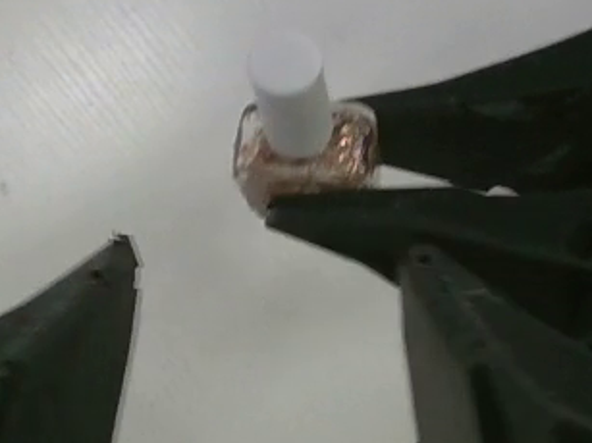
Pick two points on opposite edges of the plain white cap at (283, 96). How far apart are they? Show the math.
Real span: about 1.4 cm
Endpoints: (256, 101), (326, 89)
Span in the image = sqrt((326 - 256)^2 + (101 - 89)^2) = 71 px
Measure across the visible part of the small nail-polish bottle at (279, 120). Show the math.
Real span: about 2.9 cm
Endpoints: (238, 131), (354, 102)
Span in the image = sqrt((354 - 238)^2 + (131 - 102)^2) = 120 px
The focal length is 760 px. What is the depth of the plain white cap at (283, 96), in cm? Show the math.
Depth = focal length * real span / span in the image = 760 * 1.4 / 71 = 15.0 cm
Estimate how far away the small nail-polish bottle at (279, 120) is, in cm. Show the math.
Depth = focal length * real span / span in the image = 760 * 2.9 / 120 = 18.4 cm
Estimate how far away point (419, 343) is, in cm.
12.7
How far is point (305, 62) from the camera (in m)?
0.150
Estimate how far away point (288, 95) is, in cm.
14.9
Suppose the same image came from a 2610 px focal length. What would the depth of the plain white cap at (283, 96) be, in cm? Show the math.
Depth = focal length * real span / span in the image = 2610 * 1.4 / 71 = 51.5 cm
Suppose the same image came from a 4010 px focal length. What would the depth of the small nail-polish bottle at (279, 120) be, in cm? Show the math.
Depth = focal length * real span / span in the image = 4010 * 2.9 / 120 = 96.9 cm
